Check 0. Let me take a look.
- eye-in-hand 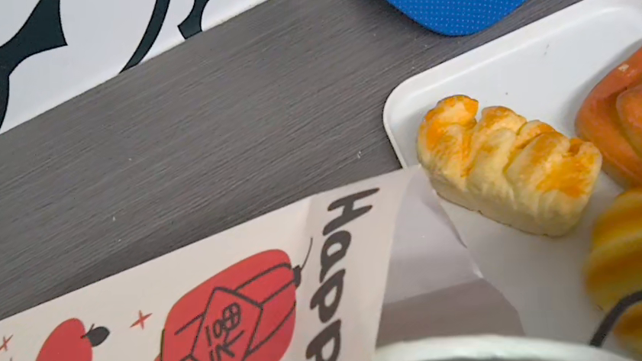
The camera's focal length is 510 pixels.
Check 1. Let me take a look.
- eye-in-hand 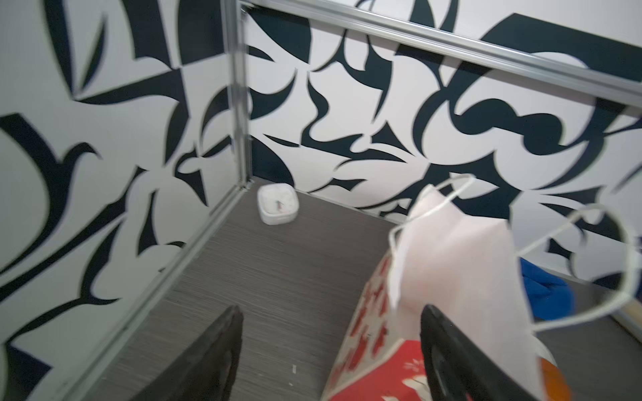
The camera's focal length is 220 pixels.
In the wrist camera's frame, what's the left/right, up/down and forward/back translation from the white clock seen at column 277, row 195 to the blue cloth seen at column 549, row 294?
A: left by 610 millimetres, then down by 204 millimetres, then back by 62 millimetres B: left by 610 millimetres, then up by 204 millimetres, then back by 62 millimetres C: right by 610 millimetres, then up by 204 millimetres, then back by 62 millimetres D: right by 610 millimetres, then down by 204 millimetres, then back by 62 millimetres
D
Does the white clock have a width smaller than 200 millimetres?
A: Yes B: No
A
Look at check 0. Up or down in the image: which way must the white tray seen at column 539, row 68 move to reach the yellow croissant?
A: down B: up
A
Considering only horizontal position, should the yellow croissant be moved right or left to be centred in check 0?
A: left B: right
A
